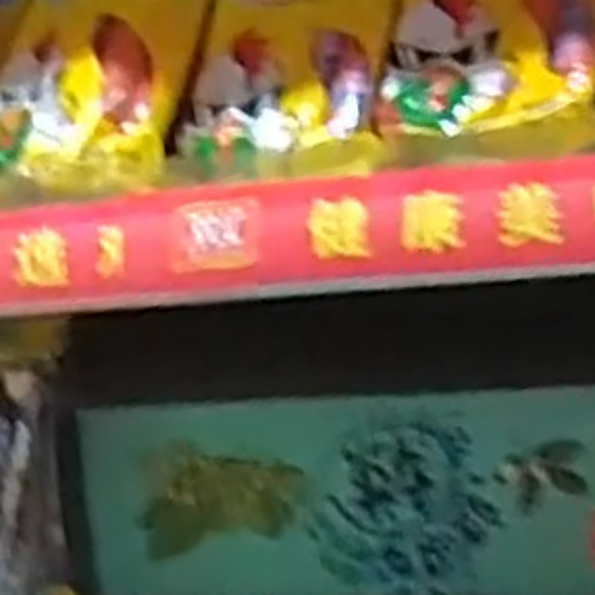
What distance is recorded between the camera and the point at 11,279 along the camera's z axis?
1.899ft

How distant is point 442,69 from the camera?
61.3 centimetres

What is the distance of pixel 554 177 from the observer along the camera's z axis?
1.698ft

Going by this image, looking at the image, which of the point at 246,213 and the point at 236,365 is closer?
the point at 246,213

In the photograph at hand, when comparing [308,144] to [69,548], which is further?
[69,548]

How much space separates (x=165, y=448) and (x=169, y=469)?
0.012m

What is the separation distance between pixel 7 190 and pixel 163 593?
0.836 ft

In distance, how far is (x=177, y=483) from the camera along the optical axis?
736 mm

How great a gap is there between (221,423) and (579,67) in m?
0.290

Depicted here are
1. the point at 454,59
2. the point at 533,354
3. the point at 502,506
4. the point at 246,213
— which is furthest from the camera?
the point at 533,354

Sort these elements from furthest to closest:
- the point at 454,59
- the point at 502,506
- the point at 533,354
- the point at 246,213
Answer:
the point at 533,354 → the point at 502,506 → the point at 454,59 → the point at 246,213

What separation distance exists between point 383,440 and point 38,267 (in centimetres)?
22.8

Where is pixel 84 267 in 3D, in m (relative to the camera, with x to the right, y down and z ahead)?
(-0.093, -0.013, 0.567)

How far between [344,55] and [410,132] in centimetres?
5.6

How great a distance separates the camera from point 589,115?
0.553 metres

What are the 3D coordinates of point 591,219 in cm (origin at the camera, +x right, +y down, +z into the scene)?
(11.8, -3.1, 50.9)

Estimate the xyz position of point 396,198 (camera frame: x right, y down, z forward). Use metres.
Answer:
(0.041, -0.041, 0.534)

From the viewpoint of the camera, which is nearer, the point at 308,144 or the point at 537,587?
the point at 308,144

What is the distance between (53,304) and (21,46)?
165 mm

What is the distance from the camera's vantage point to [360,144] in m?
0.605

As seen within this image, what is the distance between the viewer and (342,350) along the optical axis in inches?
37.73

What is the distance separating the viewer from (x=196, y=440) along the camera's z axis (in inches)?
28.86

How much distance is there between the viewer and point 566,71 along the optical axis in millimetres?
572
